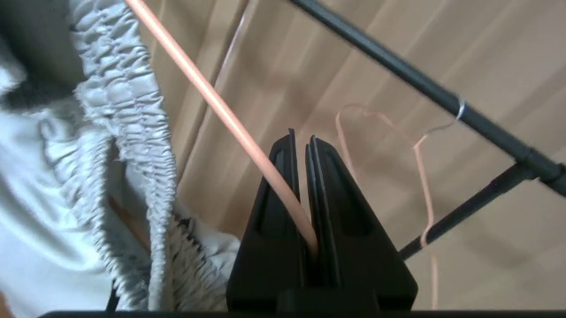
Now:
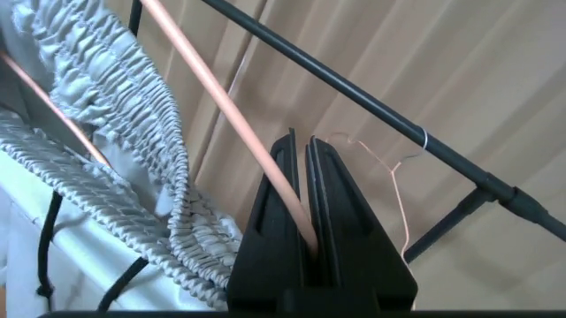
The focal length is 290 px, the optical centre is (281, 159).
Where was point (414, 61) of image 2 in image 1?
[439, 19]
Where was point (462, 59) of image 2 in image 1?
[495, 16]
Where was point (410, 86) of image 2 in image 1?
[432, 48]
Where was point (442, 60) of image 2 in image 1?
[472, 17]
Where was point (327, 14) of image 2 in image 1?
out of view
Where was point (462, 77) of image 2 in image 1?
[492, 37]
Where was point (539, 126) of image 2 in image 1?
out of view
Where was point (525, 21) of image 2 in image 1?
out of view
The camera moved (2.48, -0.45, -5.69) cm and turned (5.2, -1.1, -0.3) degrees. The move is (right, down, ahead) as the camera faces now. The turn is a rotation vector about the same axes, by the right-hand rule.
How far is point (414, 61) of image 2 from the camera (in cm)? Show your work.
Match in image 1: (439, 19)
Lens distortion: small
Corrected for the turn = (439, 19) rotated by (-5.2, 1.1, 0.3) degrees = (441, 50)
Shift in x = 441 − 414 = 27 px
Pixels from centre = 441 − 281 = 160 px
Depth = (focal length × move right − pixels from centre × move ahead) ÷ shift = (290 × 2.48 − 160 × (-5.69)) ÷ 27 = (719.2 − (-910.4)) ÷ 27 = 1629.6 ÷ 27 = 60.4 cm
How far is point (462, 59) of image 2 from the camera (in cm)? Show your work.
Match in image 1: (495, 16)
Lens distortion: small
Corrected for the turn = (495, 16) rotated by (-5.2, 1.1, 0.3) degrees = (496, 47)
Shift in x = 496 − 462 = 34 px
Pixels from centre = 496 − 281 = 215 px
Depth = (focal length × move right − pixels from centre × move ahead) ÷ shift = (290 × 2.48 − 215 × (-5.69)) ÷ 34 = (719.2 − (-1223.35)) ÷ 34 = 1942.55 ÷ 34 = 57.1 cm
